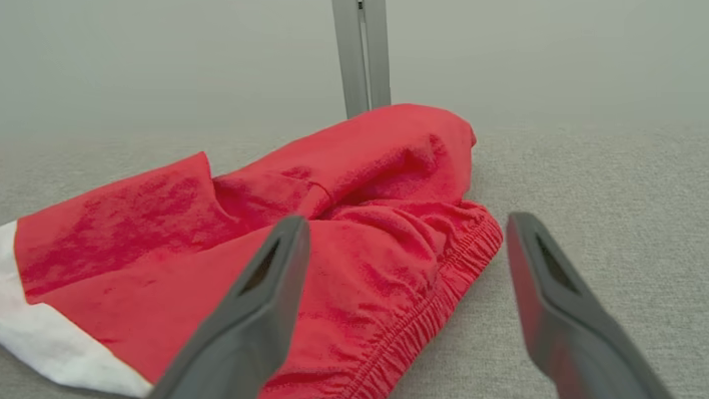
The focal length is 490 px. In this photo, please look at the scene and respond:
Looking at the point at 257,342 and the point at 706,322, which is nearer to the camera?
the point at 257,342

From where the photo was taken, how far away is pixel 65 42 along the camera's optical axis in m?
0.821

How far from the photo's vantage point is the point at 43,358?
0.245 metres

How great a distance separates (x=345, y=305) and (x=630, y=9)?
0.656m

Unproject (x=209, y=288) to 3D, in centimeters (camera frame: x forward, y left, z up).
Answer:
(23.4, 6.6, -4.1)

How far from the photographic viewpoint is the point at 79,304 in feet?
0.843

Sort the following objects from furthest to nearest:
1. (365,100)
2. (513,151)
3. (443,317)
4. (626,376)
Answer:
(365,100) → (513,151) → (443,317) → (626,376)

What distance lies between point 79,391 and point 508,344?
203 mm

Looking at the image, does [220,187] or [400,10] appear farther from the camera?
[400,10]

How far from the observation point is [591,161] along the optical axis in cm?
37.1

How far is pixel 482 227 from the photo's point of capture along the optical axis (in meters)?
0.251

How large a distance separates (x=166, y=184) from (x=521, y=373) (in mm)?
217

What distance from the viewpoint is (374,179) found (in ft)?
0.873

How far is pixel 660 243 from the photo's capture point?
28.0 cm

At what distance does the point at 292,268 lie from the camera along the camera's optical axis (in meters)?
0.095

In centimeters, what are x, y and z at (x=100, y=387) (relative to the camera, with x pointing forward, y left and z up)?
(23.5, 11.6, -8.6)

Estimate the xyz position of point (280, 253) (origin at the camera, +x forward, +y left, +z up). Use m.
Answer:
(0.097, 0.014, -0.010)

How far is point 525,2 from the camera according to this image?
0.663m

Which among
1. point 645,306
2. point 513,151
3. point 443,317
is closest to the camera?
point 443,317

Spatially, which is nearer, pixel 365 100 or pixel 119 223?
pixel 119 223

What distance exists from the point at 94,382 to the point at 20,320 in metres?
0.055

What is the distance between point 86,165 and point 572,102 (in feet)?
2.091

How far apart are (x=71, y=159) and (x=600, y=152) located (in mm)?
461
